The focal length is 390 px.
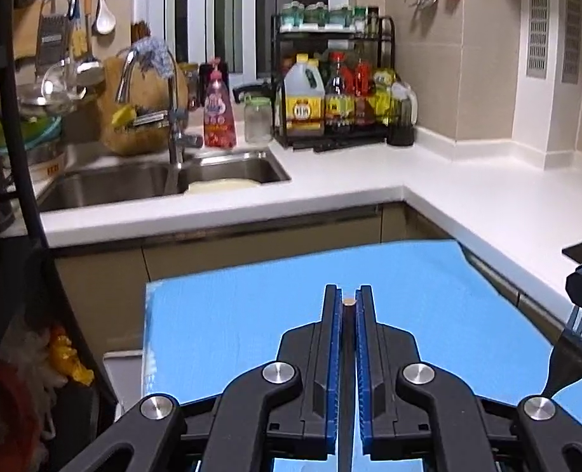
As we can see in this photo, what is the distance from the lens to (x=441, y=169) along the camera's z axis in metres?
0.93

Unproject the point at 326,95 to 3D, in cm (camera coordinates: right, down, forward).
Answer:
(10.3, -42.6, 113.2)

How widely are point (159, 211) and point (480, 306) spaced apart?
0.62 metres

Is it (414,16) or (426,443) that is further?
(414,16)

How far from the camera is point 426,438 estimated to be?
6.1 centimetres

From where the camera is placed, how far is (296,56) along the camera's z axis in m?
1.11

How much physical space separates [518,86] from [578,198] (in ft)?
1.31

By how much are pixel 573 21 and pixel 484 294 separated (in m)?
0.82

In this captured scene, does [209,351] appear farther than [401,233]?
No

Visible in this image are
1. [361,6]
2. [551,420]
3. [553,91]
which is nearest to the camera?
[551,420]

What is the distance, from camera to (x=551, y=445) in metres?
0.05

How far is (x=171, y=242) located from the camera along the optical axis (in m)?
0.79

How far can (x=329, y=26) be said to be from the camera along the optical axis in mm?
1069

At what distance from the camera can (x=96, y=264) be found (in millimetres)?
770

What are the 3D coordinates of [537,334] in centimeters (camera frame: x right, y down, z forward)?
(33.3, 14.5, 45.1)

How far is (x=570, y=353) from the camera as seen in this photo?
0.15m

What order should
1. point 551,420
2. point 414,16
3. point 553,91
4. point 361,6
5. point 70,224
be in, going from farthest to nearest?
point 361,6
point 414,16
point 553,91
point 70,224
point 551,420

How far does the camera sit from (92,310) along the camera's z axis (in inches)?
31.98

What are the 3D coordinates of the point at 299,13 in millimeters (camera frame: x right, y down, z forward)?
(8, -662, 1038)

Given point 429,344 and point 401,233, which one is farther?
point 401,233

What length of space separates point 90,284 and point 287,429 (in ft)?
2.79

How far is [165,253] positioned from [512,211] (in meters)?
0.71

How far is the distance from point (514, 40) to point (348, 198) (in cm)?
67.3
